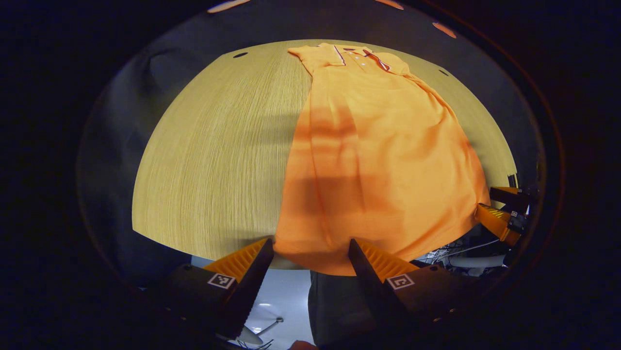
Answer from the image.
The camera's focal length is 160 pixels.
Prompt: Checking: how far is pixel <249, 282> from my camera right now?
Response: Approximately 3.1in.

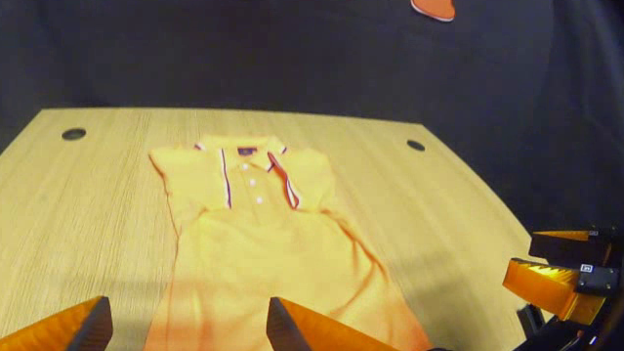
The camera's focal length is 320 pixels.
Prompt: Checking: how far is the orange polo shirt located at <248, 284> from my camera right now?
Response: Approximately 12.5in.

